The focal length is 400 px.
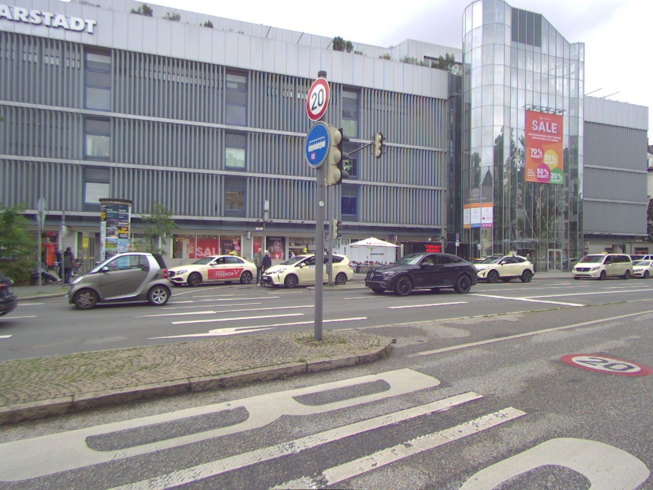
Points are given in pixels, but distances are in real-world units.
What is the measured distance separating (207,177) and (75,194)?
10.5 meters

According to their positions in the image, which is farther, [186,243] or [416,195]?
[416,195]

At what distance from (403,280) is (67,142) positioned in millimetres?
30062

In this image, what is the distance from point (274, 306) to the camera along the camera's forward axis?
35.6 ft

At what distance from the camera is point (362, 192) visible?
40.2 meters

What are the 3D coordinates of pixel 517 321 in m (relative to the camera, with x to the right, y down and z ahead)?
(3.78, 1.46, 8.05)

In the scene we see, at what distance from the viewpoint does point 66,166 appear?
103ft

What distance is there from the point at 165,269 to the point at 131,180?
83.8 ft

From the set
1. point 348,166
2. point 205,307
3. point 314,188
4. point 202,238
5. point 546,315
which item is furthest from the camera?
point 348,166

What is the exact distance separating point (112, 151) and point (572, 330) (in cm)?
3537

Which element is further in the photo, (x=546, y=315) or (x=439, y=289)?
(x=439, y=289)

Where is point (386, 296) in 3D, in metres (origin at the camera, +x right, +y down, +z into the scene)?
(2.01, 1.67, 13.50)

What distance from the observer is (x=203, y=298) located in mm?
12576

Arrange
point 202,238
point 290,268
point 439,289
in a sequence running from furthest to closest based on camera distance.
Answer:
point 202,238
point 290,268
point 439,289

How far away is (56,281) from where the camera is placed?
61.9 feet

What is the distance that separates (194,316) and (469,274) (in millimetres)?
11319

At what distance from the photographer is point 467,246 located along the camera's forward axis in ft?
132

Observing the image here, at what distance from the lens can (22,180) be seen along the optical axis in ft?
100

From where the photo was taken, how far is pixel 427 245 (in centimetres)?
3744

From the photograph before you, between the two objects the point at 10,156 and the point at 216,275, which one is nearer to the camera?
the point at 216,275

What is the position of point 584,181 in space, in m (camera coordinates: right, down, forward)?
(31.92, -7.57, 50.51)

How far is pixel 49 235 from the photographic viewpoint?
32.7 meters

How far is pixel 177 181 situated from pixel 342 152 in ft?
103
